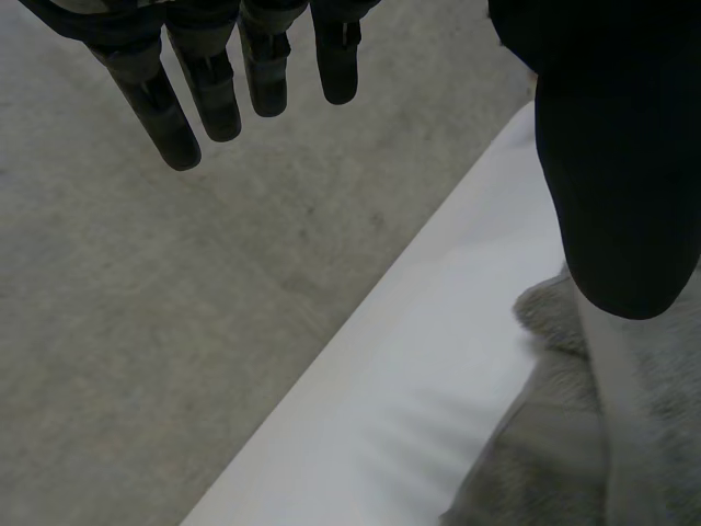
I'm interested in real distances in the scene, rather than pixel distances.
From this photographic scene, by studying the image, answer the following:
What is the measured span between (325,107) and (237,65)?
0.516 ft

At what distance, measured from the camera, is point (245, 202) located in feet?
2.208

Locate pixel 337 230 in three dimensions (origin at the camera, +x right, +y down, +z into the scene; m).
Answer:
(-0.023, -0.061, 0.729)

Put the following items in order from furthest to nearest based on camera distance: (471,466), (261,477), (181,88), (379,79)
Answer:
(379,79)
(181,88)
(261,477)
(471,466)

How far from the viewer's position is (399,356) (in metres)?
0.473

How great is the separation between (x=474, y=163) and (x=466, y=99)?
134 mm

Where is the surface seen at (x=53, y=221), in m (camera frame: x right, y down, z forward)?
(-0.399, -0.060, 0.569)

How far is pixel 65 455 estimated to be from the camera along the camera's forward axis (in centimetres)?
55.2

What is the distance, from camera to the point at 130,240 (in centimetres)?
60.4

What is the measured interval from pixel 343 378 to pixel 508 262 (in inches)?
9.74

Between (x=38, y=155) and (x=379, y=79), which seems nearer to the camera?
(x=38, y=155)

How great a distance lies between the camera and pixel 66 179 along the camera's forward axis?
58.0 centimetres

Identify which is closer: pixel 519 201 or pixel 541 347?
pixel 541 347

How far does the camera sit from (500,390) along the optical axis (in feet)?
1.039

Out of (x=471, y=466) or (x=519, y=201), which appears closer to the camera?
(x=471, y=466)

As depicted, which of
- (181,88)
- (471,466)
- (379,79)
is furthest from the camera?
(379,79)

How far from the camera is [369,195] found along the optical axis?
759 millimetres

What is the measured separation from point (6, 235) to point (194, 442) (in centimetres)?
37.1

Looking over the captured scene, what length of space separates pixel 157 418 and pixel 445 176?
0.635 m

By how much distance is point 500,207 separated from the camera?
0.573 metres

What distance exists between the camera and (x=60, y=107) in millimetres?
584

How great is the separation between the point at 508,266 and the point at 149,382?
1.634 ft

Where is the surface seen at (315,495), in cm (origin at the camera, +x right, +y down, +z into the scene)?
(-3.3, 21.2, 39.5)
